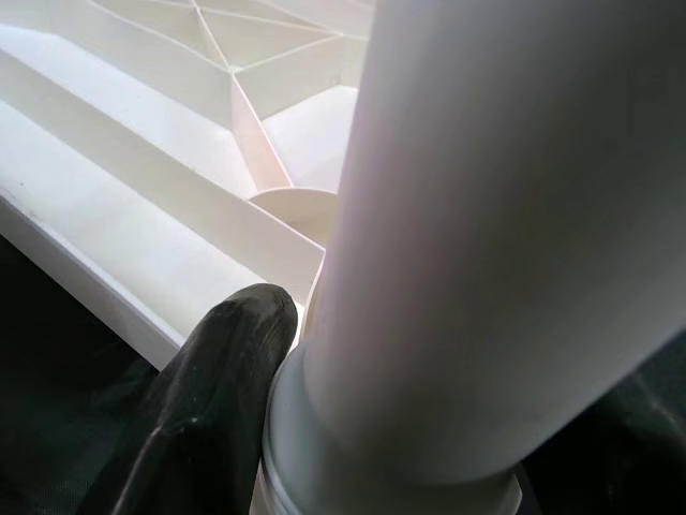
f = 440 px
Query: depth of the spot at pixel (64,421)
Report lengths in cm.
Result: 12.3cm
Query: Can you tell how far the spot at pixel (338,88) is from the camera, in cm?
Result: 29.2cm
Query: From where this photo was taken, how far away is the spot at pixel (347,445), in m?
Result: 0.059m
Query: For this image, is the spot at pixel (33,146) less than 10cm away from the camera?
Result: No
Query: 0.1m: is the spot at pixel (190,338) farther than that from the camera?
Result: No
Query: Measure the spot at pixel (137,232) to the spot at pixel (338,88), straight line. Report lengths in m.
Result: 0.176m
